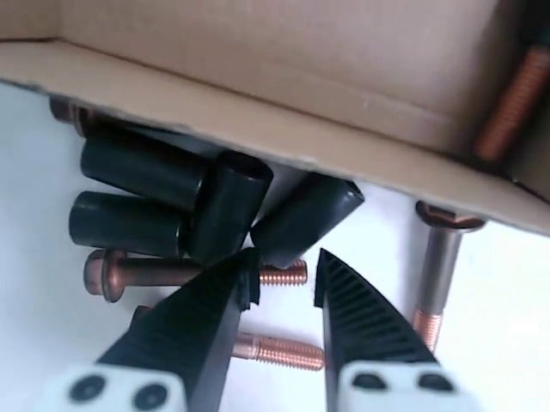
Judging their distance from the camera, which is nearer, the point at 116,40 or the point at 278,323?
the point at 116,40

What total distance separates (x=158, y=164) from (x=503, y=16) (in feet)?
0.340

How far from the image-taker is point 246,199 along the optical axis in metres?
0.117

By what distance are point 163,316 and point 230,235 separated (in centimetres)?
3.4

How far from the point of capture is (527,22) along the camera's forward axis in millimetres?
98

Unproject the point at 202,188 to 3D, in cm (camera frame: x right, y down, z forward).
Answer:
(-2.5, -0.5, 11.8)

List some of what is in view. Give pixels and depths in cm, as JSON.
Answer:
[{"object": "copper-coloured threaded bolt", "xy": [147, 273], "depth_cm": 13.9}, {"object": "smooth black cylindrical sleeves", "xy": [225, 205], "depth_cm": 11.7}, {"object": "matte brown cardboard box", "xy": [284, 60], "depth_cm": 11.0}]

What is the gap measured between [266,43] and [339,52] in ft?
0.066

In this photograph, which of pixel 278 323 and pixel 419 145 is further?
pixel 278 323

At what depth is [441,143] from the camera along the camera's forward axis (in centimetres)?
11.8

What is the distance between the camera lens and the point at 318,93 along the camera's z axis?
0.114m

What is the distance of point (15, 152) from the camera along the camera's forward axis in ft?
0.402

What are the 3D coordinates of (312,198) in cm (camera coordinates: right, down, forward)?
(0.9, -0.2, 11.9)

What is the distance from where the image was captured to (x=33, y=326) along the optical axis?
0.505ft

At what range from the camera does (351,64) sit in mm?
110

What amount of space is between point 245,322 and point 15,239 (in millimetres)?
87

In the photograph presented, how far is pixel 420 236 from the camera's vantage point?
13.0cm
